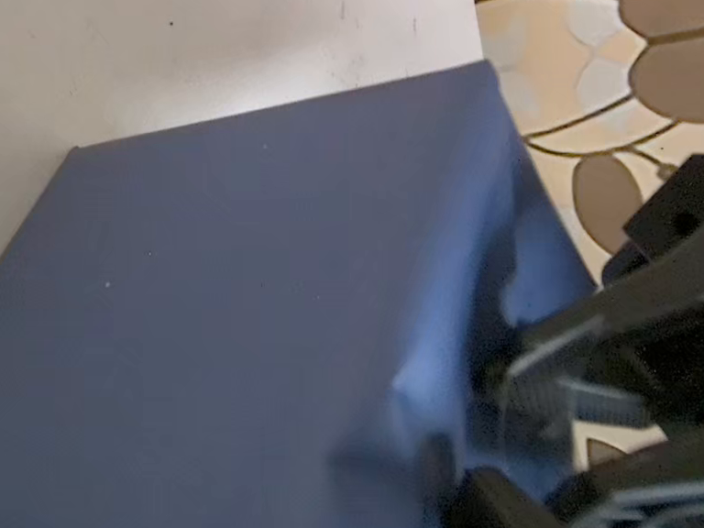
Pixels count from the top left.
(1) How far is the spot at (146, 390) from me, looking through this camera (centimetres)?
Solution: About 11.1 centimetres
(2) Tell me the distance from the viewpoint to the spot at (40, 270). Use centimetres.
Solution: About 15.0 centimetres
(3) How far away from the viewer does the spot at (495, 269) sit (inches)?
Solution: About 4.9 inches
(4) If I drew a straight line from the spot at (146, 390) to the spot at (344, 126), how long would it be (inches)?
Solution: About 2.6 inches
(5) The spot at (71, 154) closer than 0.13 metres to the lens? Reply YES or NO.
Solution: NO
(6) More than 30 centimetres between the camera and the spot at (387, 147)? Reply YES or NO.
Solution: NO
